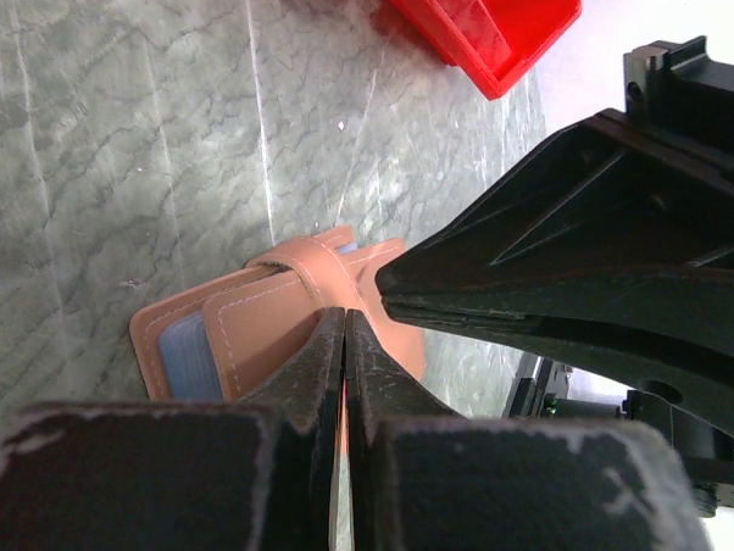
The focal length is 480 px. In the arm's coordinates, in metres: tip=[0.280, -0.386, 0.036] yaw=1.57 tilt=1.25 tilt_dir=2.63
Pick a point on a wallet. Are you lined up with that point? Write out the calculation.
Wallet: at (212, 340)
Where the gripper would land if lowered straight down: (352, 321)
Error right in the image ≈ -0.046 m
Error up in the image ≈ -0.004 m
Image right, in the arm's axes = (cos(yaw), sin(yaw)) = (cos(1.57), sin(1.57)) = (0.001, 1.000)
Image up, in the arm's axes = (-sin(yaw), cos(yaw)) = (-1.000, 0.001)
Move = error right · image right + error up · image up = -0.046 · (0.001, 1.000) + (-0.004) · (-1.000, 0.001) = (0.004, -0.046) m
Target = tip + move = (0.280, -0.386) + (0.004, -0.046) = (0.284, -0.432) m
Distance to move = √(0.004² + (-0.046)²) = 0.046 m
Lined up (within 0.02 m)? 0.046 ≥ 0.02, so no
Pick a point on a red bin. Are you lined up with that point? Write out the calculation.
Red bin: at (489, 17)
Where the gripper would land if lowered straight down: (352, 321)
Error right in the image ≈ 0.105 m
Error up in the image ≈ 0.153 m
Image right, in the arm's axes = (cos(yaw), sin(yaw)) = (cos(1.57), sin(1.57)) = (0.001, 1.000)
Image up, in the arm's axes = (-sin(yaw), cos(yaw)) = (-1.000, 0.001)
Move = error right · image right + error up · image up = 0.105 · (0.001, 1.000) + 0.153 · (-1.000, 0.001) = (-0.153, 0.105) m
Target = tip + move = (0.280, -0.386) + (-0.153, 0.105) = (0.127, -0.281) m
Distance to move = √((-0.153)² + 0.105²) = 0.186 m
Lined up (within 0.02 m)? 0.186 ≥ 0.02, so no
